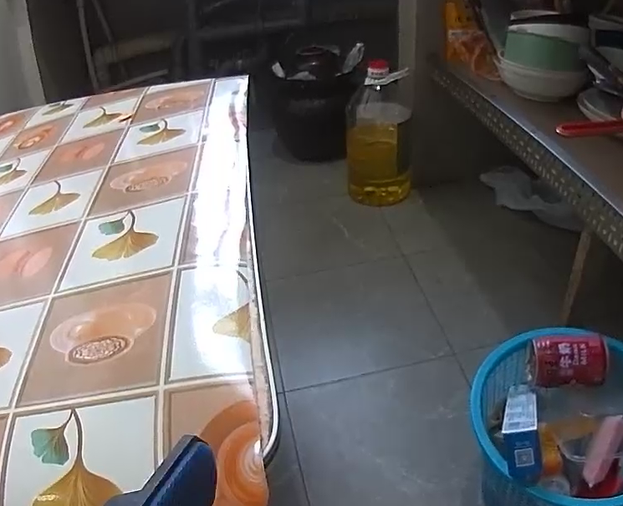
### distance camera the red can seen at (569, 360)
About 51.0 cm.

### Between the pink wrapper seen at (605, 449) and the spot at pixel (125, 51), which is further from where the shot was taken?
The spot at pixel (125, 51).

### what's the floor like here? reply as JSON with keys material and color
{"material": "tile", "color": "gray"}

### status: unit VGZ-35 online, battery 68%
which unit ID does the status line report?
The status line reports unit VGZ-35.

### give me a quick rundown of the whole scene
A table with a shiny ginkgo-leaf patterned cover fills the left side, with gray tiled floor next to it. A big bottle of yellow liquid and a dark pot sit on the floor toward the back. On the right there's a shelf with stacked bowls and a blue basket holding a red can and other discarded-looking packaging.

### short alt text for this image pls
Patterned table beside a tiled floor and blue basket

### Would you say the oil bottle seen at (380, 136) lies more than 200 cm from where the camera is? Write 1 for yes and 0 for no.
0

